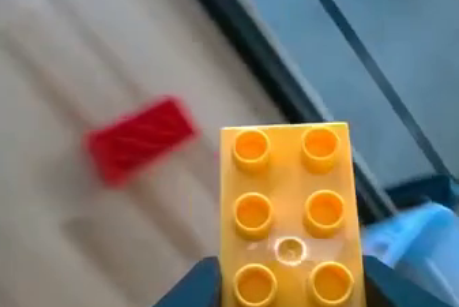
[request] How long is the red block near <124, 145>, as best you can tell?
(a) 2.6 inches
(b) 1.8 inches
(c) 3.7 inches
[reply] a
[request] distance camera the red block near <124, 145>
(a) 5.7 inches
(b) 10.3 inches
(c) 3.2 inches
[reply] b
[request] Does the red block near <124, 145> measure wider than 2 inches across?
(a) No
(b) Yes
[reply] a
